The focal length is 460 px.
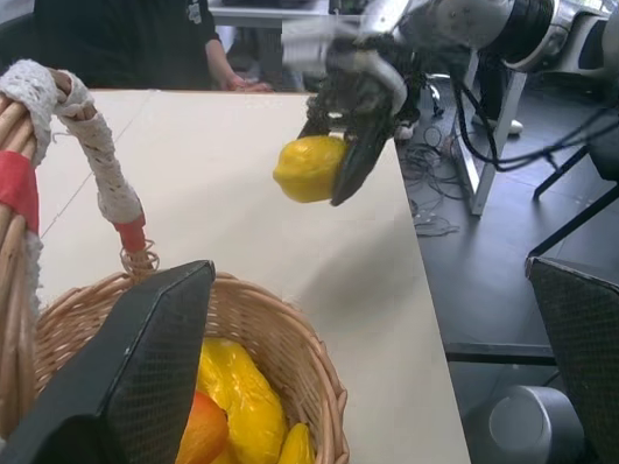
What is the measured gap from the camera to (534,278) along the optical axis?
100mm

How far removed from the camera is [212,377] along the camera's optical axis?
27.7cm

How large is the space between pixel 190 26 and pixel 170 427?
1125mm

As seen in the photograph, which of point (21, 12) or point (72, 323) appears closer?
point (72, 323)

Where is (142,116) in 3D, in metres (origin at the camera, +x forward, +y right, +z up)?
(0.715, -0.256, 0.178)

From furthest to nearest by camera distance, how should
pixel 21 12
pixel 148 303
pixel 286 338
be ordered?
pixel 21 12 → pixel 286 338 → pixel 148 303

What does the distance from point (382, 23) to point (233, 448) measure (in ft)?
0.943

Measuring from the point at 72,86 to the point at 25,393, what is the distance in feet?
0.313

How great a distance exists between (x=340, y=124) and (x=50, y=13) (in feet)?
2.897

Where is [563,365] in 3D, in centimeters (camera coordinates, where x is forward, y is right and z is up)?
(8.8, 5.0, -2.6)

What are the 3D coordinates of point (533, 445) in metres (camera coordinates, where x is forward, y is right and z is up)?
(0.392, 0.196, -0.188)

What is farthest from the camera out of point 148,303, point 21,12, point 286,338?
point 21,12

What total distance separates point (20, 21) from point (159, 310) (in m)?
1.115

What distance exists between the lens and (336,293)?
0.409 metres

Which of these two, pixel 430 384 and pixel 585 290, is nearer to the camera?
pixel 585 290

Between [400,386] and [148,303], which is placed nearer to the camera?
[148,303]

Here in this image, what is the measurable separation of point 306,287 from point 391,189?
196mm

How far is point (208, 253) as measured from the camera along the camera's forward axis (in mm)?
443

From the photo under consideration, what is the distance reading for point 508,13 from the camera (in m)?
0.327

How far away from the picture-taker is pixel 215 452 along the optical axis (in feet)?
0.753

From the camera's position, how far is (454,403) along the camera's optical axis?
1.072ft

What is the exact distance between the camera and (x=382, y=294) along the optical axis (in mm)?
410

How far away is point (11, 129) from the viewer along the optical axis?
11.1 centimetres
